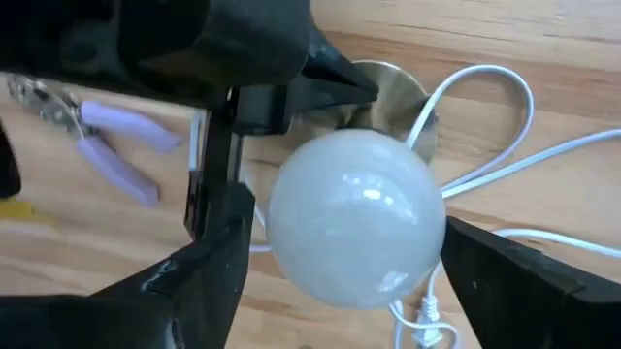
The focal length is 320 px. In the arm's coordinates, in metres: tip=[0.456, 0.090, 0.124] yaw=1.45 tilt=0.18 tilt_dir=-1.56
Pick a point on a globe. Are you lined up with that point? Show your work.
Globe: at (351, 215)
Spot straight below the gripper: (344, 229)
Gap right in the picture ≈ 0.004 m
Gap up in the picture ≈ 0.013 m
Picture right, in the arm's axes = (cos(yaw), sin(yaw)) = (cos(1.45), sin(1.45)) = (0.121, 0.993)
Picture up, in the arm's axes = (-sin(yaw), cos(yaw)) = (-0.993, 0.121)
Move = gap right · picture right + gap up · picture up = 0.004 · (0.121, 0.993) + 0.013 · (-0.993, 0.121) = (-0.012, 0.006) m
Goal = tip + move = (0.456, 0.090) + (-0.012, 0.006) = (0.444, 0.096) m
Length of the move = √((-0.012)² + 0.006²) = 0.013 m
Lined up (within 0.02 m)? 0.013 < 0.02, so yes
